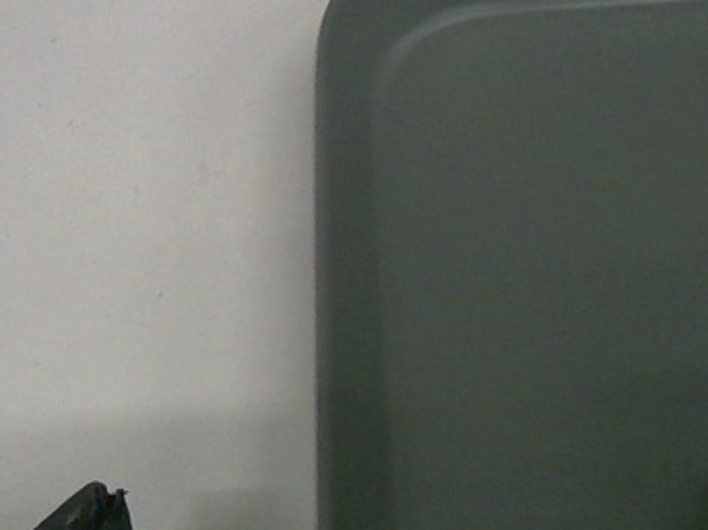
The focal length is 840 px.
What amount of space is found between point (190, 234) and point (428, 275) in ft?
0.144

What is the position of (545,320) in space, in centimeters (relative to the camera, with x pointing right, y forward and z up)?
(3.0, 12.9, -0.9)

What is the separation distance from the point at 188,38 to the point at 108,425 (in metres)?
0.088

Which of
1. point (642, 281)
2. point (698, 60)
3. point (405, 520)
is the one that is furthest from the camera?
point (698, 60)

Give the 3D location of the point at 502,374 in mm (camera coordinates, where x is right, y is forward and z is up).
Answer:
(22, 124, -16)

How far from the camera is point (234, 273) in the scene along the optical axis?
0.471 feet

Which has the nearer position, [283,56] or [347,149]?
[347,149]

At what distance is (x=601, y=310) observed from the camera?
129 mm

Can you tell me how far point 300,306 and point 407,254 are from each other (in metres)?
0.020

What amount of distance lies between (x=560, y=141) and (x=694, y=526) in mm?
72

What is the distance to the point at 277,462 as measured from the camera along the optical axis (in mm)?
122

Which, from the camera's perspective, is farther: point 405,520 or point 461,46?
point 461,46

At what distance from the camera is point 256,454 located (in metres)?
0.123

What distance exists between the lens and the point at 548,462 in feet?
0.378

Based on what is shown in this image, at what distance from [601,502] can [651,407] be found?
0.017 meters

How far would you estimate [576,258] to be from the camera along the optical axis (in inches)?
5.30

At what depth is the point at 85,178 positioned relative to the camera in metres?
0.159

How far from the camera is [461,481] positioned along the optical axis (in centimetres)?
11.4

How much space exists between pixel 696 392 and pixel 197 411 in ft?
0.246

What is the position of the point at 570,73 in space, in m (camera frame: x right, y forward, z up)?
(0.041, 0.160, 0.037)

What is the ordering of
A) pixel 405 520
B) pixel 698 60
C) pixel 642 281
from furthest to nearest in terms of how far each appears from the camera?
pixel 698 60
pixel 642 281
pixel 405 520

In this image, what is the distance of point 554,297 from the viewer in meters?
0.131
